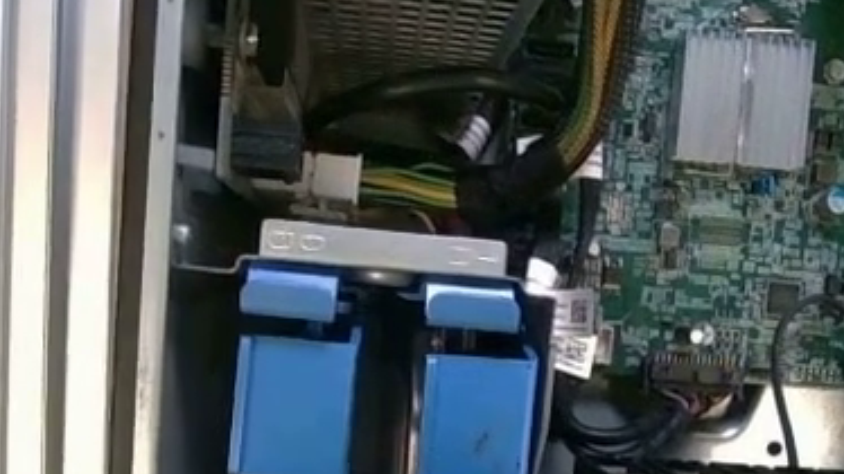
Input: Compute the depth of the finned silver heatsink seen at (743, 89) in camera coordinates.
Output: 11 inches from the camera.
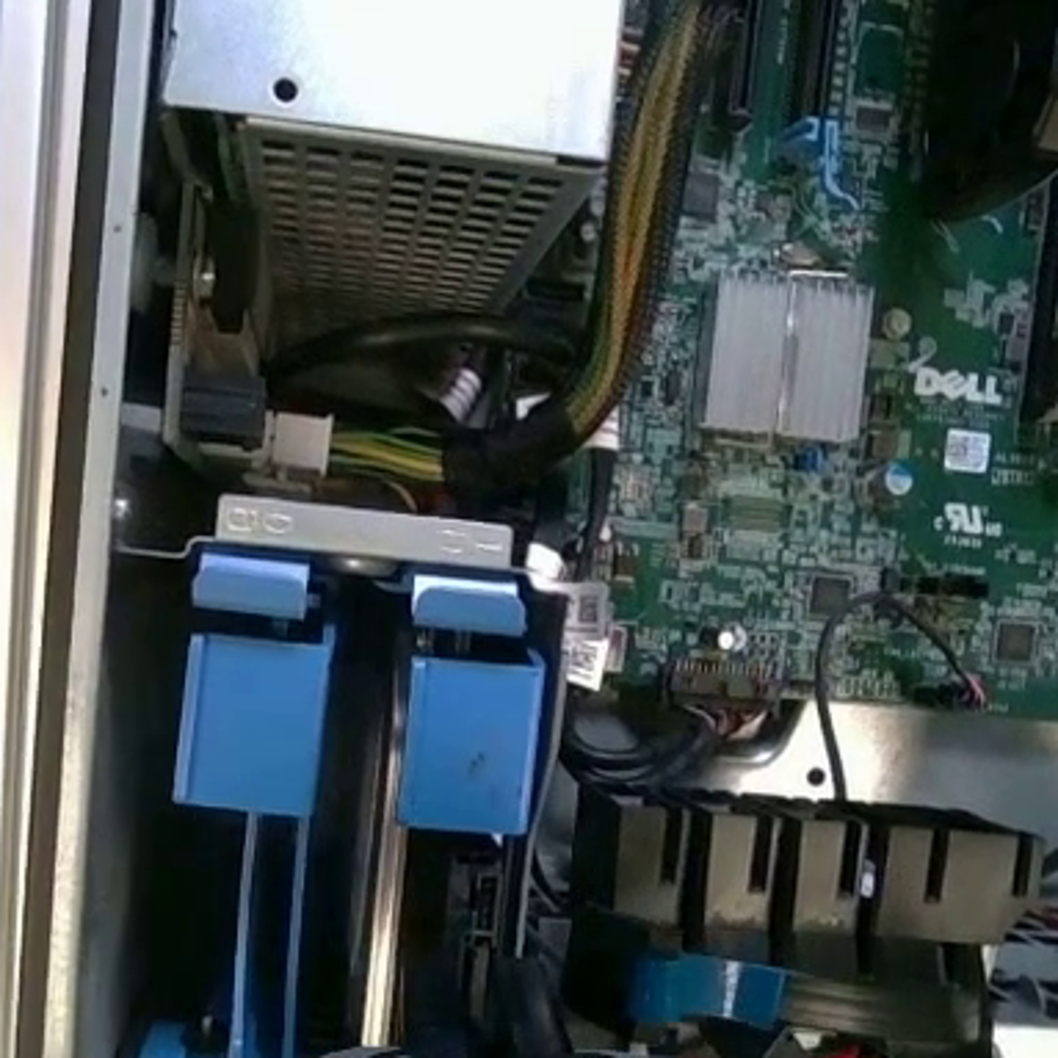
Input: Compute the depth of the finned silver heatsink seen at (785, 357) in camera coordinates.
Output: 12 inches from the camera.
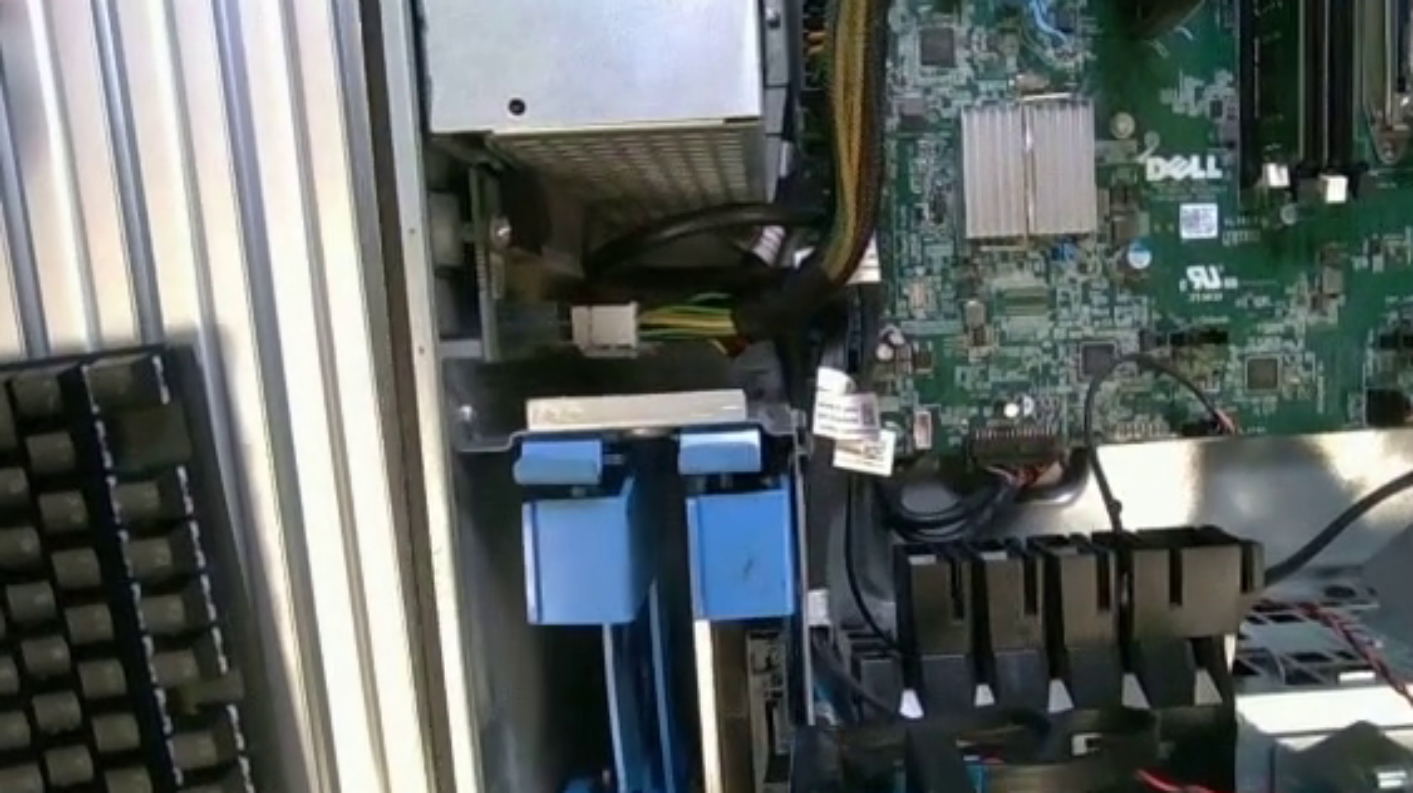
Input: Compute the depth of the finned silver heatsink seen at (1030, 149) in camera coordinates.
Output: 13 inches from the camera.
